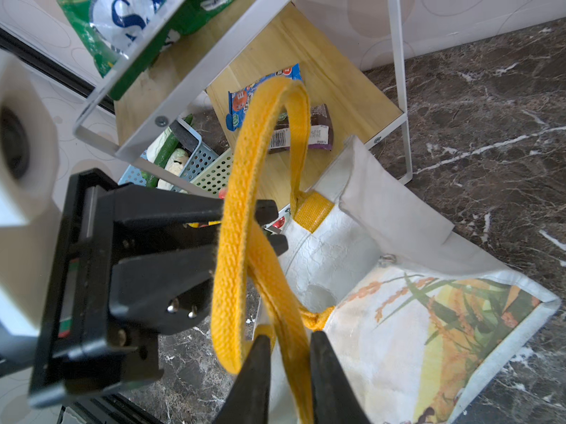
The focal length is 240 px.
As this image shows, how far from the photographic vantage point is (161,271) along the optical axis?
105mm

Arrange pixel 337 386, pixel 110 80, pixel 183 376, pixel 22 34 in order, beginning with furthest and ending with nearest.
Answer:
pixel 22 34
pixel 183 376
pixel 110 80
pixel 337 386

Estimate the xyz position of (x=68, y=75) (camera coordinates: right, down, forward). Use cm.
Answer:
(-56.9, -34.0, 64.6)

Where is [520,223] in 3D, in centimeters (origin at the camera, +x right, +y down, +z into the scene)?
(31.4, 1.4, 30.1)

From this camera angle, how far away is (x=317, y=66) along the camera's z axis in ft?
1.053

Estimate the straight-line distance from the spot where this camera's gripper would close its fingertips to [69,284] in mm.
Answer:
96

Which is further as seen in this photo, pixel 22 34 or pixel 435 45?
pixel 22 34

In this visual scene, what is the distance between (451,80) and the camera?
0.389 metres

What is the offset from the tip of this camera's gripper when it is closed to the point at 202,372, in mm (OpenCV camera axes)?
(-160, 250, 384)

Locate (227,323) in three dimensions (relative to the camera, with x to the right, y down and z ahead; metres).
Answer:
(-0.018, 0.034, 0.079)

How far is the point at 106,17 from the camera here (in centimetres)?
13.1

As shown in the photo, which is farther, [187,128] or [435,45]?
[187,128]

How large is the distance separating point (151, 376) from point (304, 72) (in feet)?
1.138

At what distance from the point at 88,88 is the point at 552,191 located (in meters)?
1.025

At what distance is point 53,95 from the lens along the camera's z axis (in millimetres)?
646

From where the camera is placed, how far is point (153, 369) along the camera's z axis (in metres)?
0.128

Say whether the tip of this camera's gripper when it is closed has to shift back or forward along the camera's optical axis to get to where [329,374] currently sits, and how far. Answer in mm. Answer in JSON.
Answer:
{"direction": "back", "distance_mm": 25}

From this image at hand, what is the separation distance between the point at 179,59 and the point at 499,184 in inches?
16.18

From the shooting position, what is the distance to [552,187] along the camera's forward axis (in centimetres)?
29.5

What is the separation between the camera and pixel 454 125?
369 millimetres

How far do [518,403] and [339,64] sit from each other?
0.435m

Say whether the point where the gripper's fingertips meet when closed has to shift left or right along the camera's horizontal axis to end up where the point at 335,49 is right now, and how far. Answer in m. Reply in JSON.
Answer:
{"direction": "right", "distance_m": 0.069}

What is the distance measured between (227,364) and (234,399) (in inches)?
1.01

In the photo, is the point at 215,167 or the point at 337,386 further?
the point at 215,167

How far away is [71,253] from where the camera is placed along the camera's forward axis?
111 millimetres

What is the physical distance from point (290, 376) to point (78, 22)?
0.642ft

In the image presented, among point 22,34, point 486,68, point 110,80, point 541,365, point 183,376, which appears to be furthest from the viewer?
point 22,34
